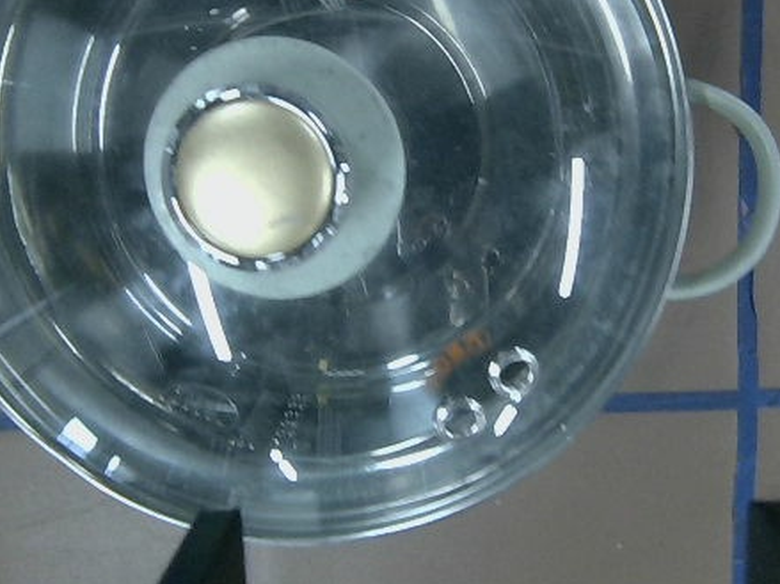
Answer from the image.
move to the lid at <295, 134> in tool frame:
4 centimetres left, then 7 centimetres up, then 4 centimetres forward
